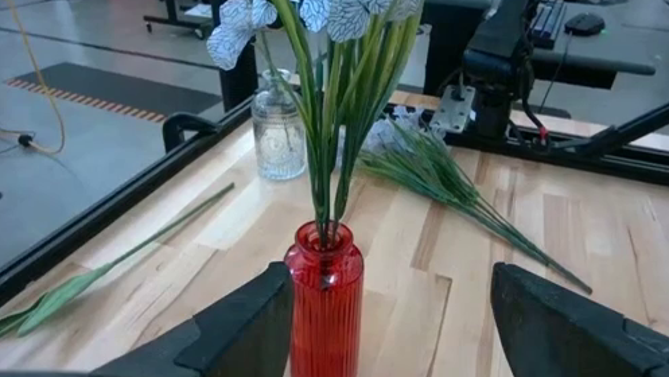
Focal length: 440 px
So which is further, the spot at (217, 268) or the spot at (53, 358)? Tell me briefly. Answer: Probably the spot at (217, 268).
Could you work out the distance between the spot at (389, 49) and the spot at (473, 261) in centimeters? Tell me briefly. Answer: Somewhere around 29.5 cm.
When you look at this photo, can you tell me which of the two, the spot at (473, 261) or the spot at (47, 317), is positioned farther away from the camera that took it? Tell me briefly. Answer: the spot at (473, 261)
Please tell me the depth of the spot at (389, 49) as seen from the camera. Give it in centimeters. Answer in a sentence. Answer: The depth is 20.0 cm.
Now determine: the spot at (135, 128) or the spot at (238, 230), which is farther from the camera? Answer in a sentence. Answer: That would be the spot at (135, 128).
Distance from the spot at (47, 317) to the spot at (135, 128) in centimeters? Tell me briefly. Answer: roughly 237.8 cm
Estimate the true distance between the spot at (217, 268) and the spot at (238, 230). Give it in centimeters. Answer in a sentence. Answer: It comes to 5.8 cm.
